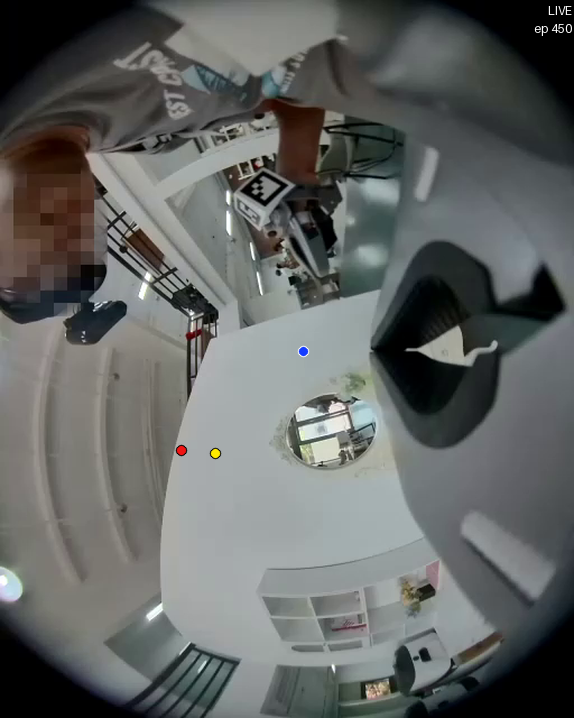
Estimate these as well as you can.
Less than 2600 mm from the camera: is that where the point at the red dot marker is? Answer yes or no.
Yes.
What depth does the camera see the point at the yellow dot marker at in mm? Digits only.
1037
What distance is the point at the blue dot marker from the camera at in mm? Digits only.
1217
